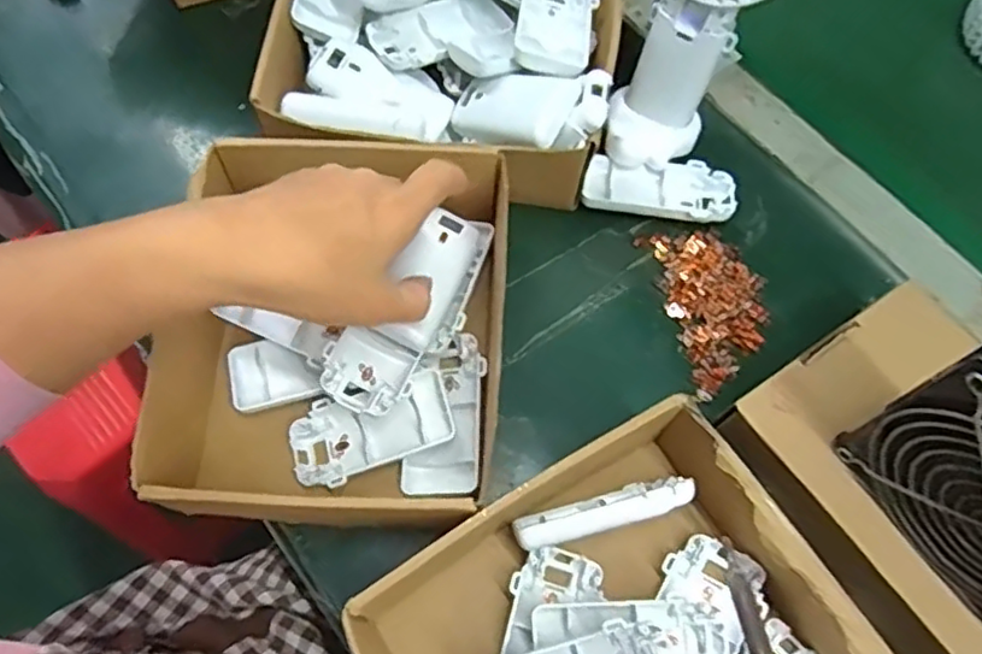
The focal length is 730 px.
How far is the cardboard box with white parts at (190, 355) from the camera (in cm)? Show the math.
Endpoints: (319, 140), (319, 525)
True size ≈ 22.1 cm
Apparent size = 525 − 140 = 385 px
Distance = focal length × true size ÷ apparent size = 730 × 22.1 ÷ 385 = 41.9 cm
